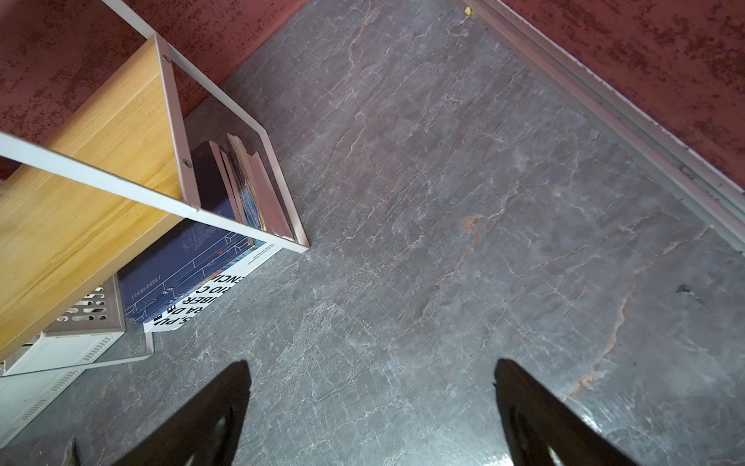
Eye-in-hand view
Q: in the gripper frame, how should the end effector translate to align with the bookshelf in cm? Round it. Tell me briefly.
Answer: Shift 14 cm to the left and 4 cm up.
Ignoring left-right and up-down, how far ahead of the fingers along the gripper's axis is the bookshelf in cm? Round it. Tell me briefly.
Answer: It's 8 cm.
